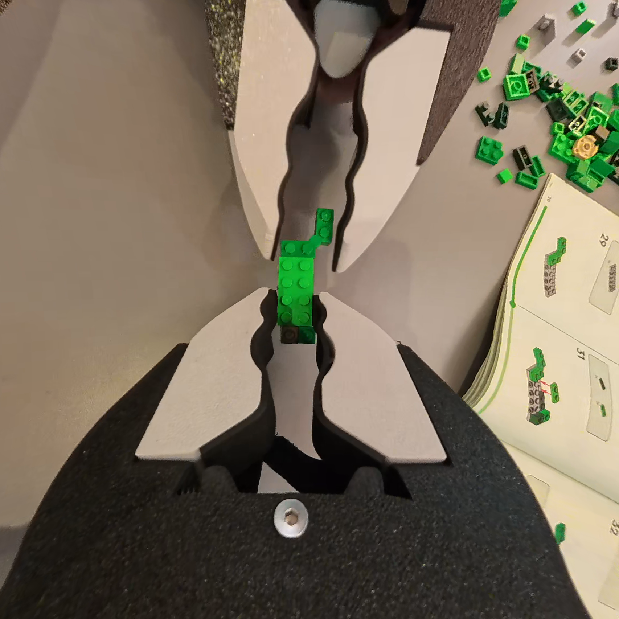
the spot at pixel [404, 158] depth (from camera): 12 cm
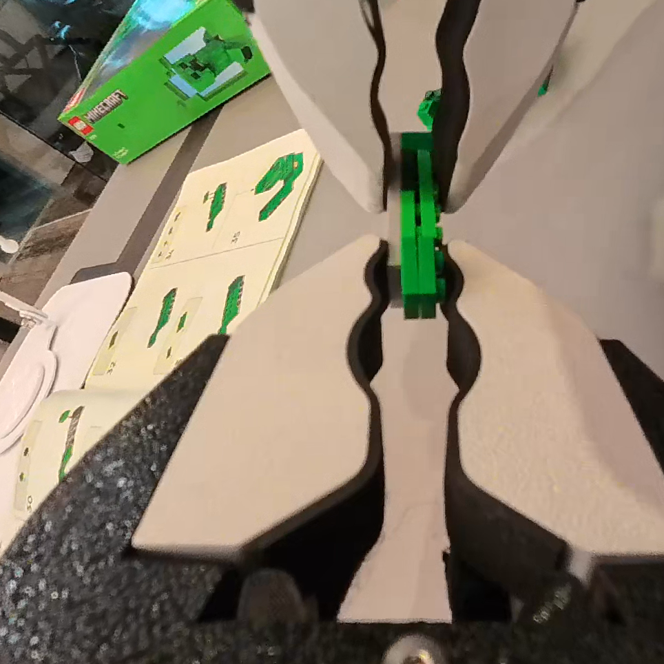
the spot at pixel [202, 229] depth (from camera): 43 cm
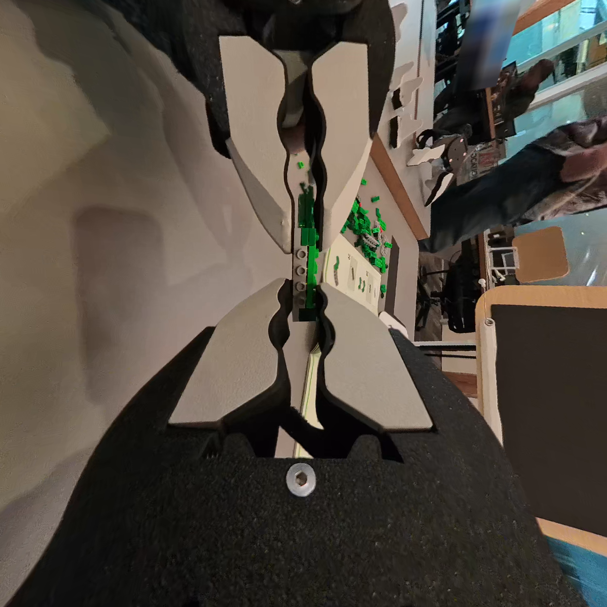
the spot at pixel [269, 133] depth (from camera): 11 cm
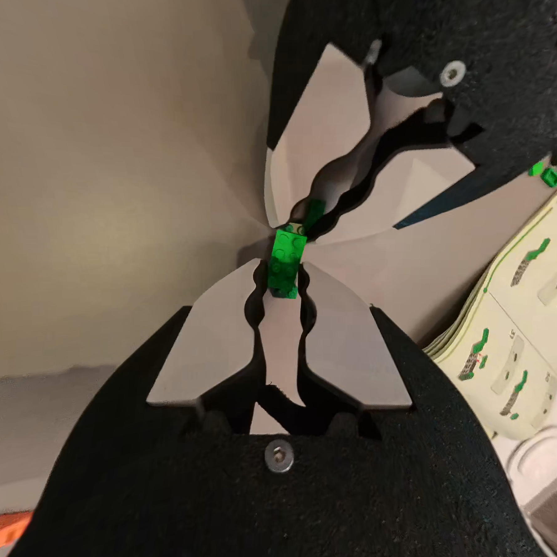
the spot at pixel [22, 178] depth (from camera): 13 cm
